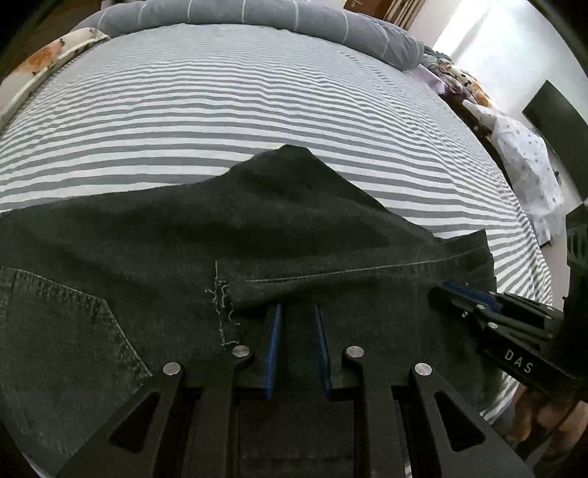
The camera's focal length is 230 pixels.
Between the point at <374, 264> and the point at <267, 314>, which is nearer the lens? Looks like the point at <267, 314>.
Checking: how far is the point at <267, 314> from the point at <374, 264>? Approximately 0.080 meters.
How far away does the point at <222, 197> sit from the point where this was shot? Approximately 0.127 meters.
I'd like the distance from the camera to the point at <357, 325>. Maybe 0.127 meters.
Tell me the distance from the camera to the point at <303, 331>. It's roughly 0.119 meters from the lens.
